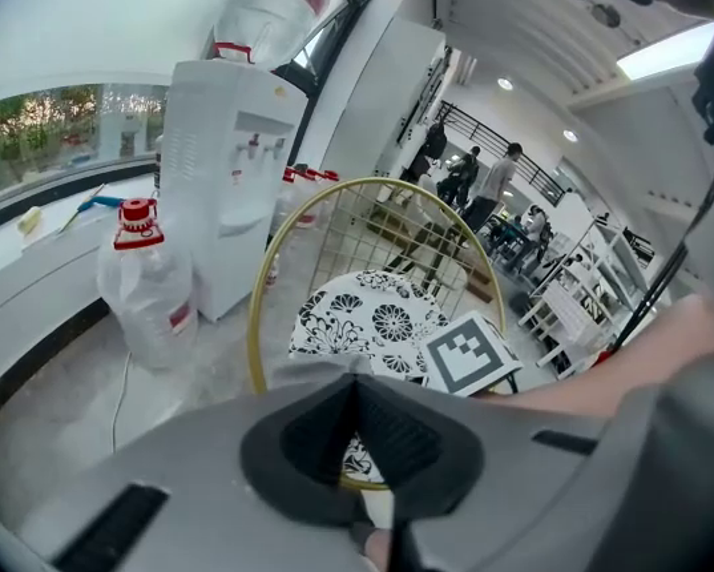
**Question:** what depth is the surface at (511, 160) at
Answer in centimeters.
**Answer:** 192.6 centimeters

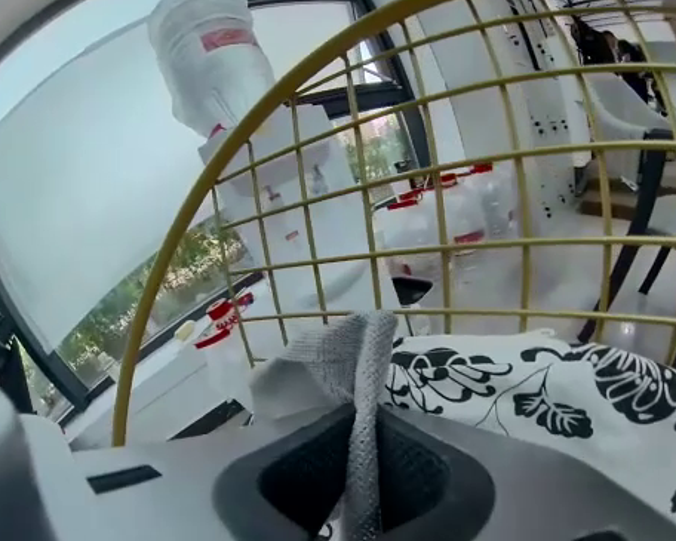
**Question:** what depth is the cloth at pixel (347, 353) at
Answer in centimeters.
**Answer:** 11.0 centimeters

